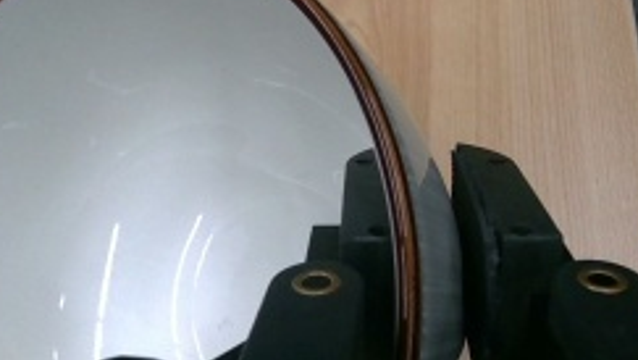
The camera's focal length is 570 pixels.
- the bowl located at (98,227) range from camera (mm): 189
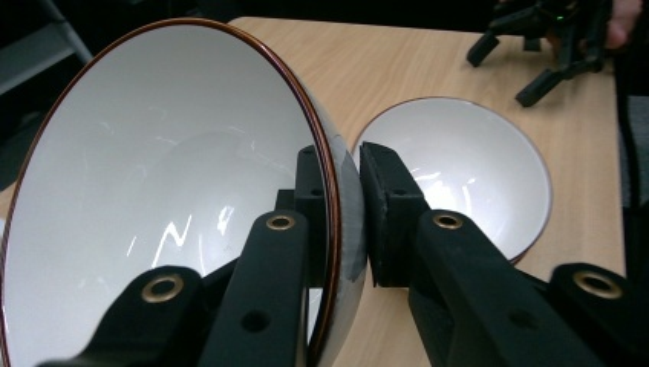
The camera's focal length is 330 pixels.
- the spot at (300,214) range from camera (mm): 79
